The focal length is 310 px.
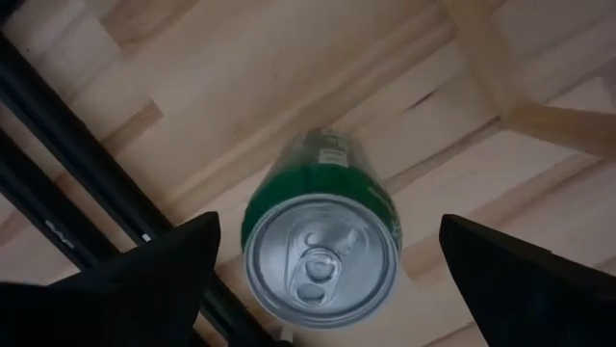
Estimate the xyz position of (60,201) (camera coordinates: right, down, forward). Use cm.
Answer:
(-19.4, 2.0, 24.0)

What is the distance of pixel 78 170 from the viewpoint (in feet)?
0.72

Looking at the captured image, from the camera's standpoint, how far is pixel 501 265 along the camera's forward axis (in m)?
0.08

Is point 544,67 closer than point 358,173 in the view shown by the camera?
No

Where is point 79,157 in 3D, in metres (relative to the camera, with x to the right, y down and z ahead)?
(-0.162, -0.013, 0.217)

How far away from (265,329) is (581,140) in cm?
26.0

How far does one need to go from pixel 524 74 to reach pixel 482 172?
0.225 ft

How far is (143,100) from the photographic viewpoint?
0.22m

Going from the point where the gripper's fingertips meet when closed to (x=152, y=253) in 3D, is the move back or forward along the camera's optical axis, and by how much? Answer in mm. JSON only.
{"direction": "back", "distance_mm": 38}

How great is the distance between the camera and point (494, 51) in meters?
0.20

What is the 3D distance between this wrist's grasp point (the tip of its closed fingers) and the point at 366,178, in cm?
2.2

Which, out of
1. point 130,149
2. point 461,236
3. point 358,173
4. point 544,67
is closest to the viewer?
point 461,236

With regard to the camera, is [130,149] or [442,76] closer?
[442,76]

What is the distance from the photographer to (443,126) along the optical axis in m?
0.21

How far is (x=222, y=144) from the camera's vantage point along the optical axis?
22.6 cm

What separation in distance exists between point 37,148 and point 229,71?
6.40 inches

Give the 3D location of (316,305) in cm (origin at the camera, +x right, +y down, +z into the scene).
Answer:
(0.2, 4.5, 10.9)

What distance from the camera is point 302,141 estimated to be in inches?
6.89

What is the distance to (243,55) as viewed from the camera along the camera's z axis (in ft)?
0.68

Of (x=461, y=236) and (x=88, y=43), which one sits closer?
(x=461, y=236)

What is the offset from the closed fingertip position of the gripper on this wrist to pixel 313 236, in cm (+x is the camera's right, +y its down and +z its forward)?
(-0.9, 0.1, -0.3)

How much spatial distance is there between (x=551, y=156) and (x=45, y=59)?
1.183 feet

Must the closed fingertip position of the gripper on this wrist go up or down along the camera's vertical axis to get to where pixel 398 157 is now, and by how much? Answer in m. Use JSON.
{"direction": "up", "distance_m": 0.033}

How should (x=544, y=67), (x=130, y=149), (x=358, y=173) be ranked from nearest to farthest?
(x=358, y=173) → (x=544, y=67) → (x=130, y=149)

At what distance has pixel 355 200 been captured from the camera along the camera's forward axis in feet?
0.34

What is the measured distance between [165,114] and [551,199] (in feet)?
0.94

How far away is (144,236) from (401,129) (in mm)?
204
